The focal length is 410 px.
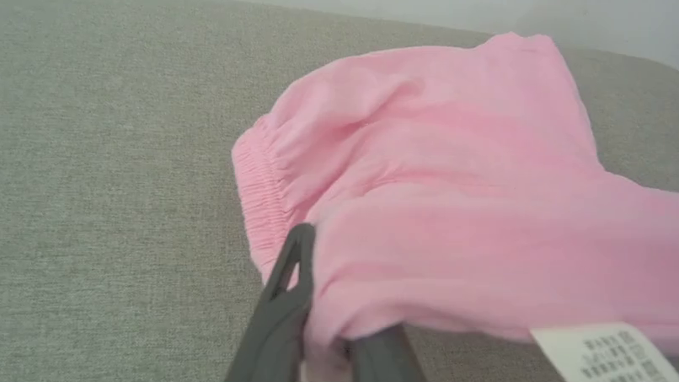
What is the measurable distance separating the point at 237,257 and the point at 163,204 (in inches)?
2.08

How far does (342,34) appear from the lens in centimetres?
39.4

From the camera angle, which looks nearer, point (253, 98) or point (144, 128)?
point (144, 128)

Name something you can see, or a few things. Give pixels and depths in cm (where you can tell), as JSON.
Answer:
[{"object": "gathered waistband", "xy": [260, 193], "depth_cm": 20.7}, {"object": "garment", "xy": [476, 161]}]

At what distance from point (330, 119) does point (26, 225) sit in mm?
169

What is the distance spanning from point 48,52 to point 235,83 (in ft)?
0.44

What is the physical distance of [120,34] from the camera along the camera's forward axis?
323 millimetres

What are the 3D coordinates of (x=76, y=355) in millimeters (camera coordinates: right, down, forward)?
(-117, 73, 178)

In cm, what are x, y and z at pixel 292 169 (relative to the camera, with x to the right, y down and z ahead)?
(-2.4, -1.1, 21.5)

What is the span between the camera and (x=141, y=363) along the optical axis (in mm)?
182

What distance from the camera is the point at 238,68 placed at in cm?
31.9

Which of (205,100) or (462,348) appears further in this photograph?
(205,100)

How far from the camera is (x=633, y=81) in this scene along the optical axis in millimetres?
477

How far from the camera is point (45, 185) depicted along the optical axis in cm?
22.2

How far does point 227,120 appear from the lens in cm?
27.8

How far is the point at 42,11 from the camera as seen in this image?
1.065 ft

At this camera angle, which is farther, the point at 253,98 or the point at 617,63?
the point at 617,63

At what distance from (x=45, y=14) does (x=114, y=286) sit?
25.5cm
